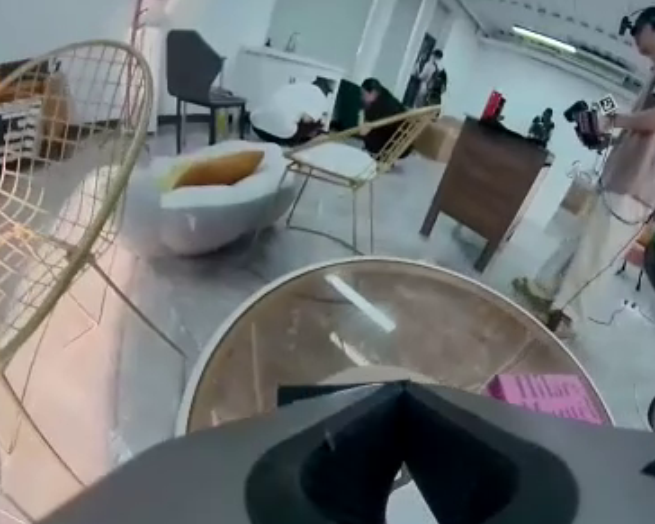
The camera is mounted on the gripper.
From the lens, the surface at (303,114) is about 195.1 cm away.
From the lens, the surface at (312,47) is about 272.8 cm away.
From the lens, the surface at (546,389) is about 27.9 cm away.
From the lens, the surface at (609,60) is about 208.4 cm away.
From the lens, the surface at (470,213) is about 129.3 cm away.
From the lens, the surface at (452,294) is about 52.1 cm away.
